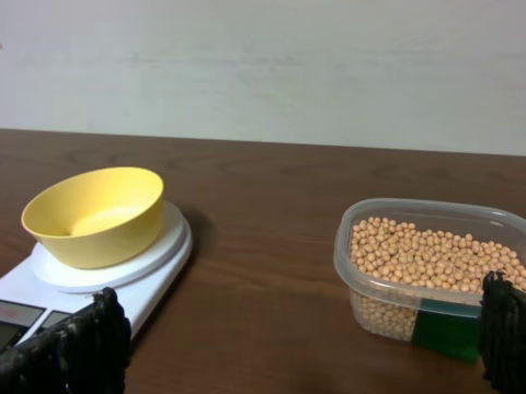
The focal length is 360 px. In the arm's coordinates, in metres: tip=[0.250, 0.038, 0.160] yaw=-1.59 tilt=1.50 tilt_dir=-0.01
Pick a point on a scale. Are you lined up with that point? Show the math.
Scale: at (45, 290)
Going straight down, the gripper lands: below the picture
Gap right in the picture ≈ -0.221 m
Gap up in the picture ≈ 0.161 m
Picture right, in the arm's axes = (cos(yaw), sin(yaw)) = (cos(-1.59), sin(-1.59)) = (-0.019, -1.000)
Picture up, in the arm's axes = (-sin(yaw), cos(yaw)) = (1.000, -0.019)
Move = gap right × picture right + gap up × picture up = -0.221 × (-0.019, -1.000) + 0.161 × (1.000, -0.019) = (0.165, 0.218) m
New position = tip + move = (0.250, 0.038) + (0.165, 0.218) = (0.415, 0.256) m
Distance to move = √(0.165² + 0.218²) = 0.273 m
Lined up (within 0.02 m)? 0.273 ≥ 0.02, so no
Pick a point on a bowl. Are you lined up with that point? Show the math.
Bowl: at (93, 218)
Going straight down, the gripper lands: below the picture
Gap right in the picture ≈ -0.211 m
Gap up in the picture ≈ 0.238 m
Picture right, in the arm's axes = (cos(yaw), sin(yaw)) = (cos(-1.59), sin(-1.59)) = (-0.019, -1.000)
Picture up, in the arm's axes = (-sin(yaw), cos(yaw)) = (1.000, -0.019)
Move = gap right × picture right + gap up × picture up = -0.211 × (-0.019, -1.000) + 0.238 × (1.000, -0.019) = (0.242, 0.206) m
New position = tip + move = (0.250, 0.038) + (0.242, 0.206) = (0.492, 0.244) m
Distance to move = √(0.242² + 0.206²) = 0.318 m
Lined up (within 0.02 m)? 0.318 ≥ 0.02, so no
